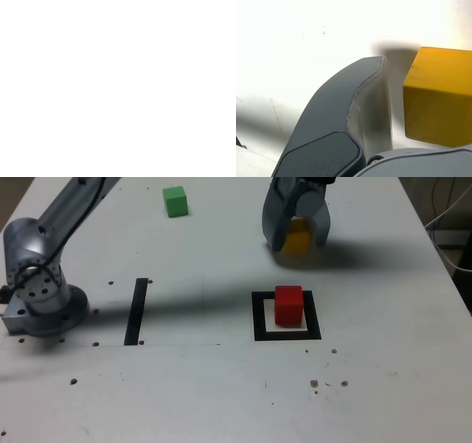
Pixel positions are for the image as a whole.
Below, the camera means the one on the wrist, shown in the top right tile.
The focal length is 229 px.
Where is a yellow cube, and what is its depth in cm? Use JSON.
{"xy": [449, 94], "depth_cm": 10.1}
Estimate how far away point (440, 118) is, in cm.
11.0
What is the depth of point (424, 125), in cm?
11.6
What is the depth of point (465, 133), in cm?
10.9
